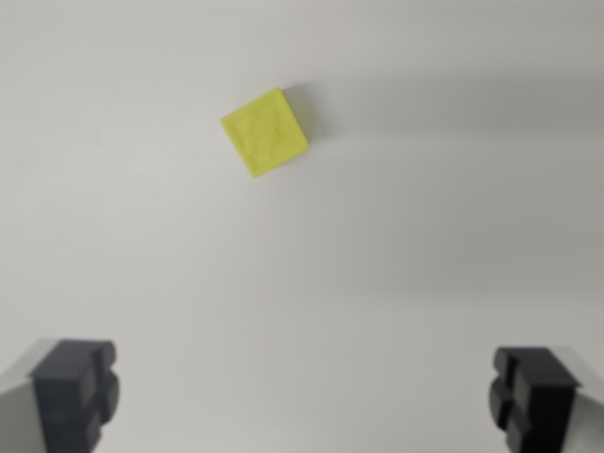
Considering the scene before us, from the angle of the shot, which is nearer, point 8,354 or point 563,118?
point 563,118

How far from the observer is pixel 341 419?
498 millimetres

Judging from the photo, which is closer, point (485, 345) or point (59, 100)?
point (59, 100)

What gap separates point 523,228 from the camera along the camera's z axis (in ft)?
1.468

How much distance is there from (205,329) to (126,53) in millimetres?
269

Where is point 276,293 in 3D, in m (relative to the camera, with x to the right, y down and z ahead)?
(-0.033, 0.064, 0.470)

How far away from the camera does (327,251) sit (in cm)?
45.8

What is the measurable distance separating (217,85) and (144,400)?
327mm

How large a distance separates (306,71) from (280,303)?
220 millimetres

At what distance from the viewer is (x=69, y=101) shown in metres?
0.437

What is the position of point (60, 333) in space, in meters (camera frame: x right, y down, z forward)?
(-0.252, 0.107, 0.489)

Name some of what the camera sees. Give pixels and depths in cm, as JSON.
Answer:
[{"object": "yellow cube", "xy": [265, 132], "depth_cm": 38.5}]

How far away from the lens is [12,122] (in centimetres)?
44.3

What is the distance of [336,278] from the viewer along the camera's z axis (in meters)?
0.464

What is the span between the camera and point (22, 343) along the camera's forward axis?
1.609ft

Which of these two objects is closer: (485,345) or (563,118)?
(563,118)

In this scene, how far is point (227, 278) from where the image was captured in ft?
1.537

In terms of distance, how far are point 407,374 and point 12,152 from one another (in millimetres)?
435
